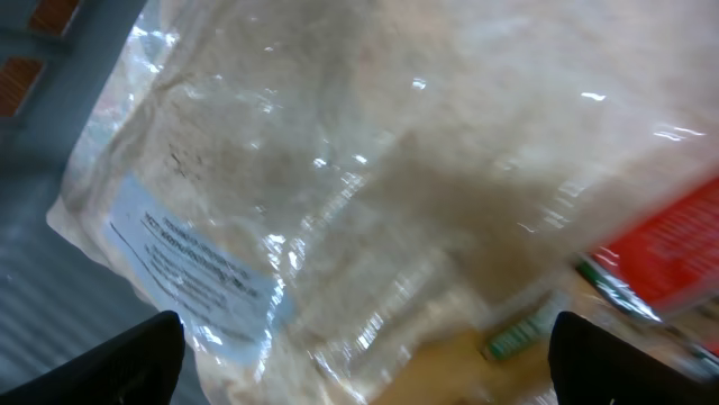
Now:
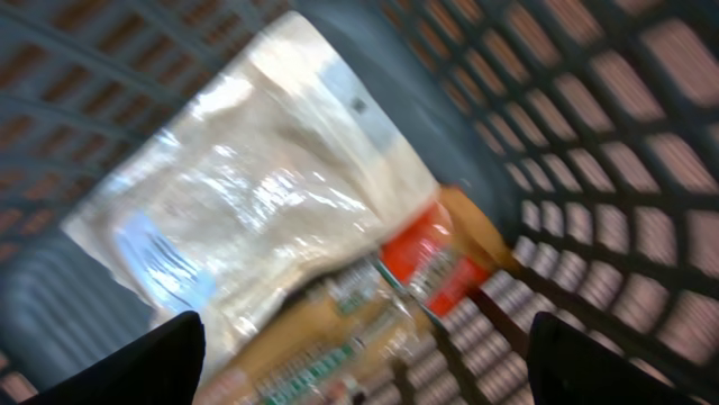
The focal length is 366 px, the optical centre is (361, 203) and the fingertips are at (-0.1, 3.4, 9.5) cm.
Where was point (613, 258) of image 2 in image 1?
out of view
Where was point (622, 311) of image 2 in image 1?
out of view
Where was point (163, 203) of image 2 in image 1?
[161, 152]
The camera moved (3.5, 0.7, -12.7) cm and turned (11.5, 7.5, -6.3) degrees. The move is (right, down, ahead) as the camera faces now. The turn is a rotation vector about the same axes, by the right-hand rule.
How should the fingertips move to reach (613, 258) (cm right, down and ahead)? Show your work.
Same point in image 1: out of view, so can't triangulate
Depth by eye ≈ 17.7 cm
Right of the camera ≈ 12.4 cm
Down from the camera ≈ 2.7 cm
Offset = (right, down, depth) - fingertips = (12.4, 2.7, 17.7) - (-0.1, 3.4, 9.5) = (12.5, -0.7, 8.2) cm
Between the fingers? no
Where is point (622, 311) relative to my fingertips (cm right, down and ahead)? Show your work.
Same point in image 1: out of view, so can't triangulate
Depth by eye ≈ 16.2 cm
Right of the camera = (x - centre x) · depth / focal length = (622 - 361) · 16.2 / 366 = 11.6 cm
Down from the camera = (y - centre y) · depth / focal length = (311 - 203) · 16.2 / 366 = 4.8 cm
Offset = (right, down, depth) - fingertips = (11.6, 4.8, 16.2) - (-0.1, 3.4, 9.5) = (11.7, 1.4, 6.7) cm
Between the fingers? no
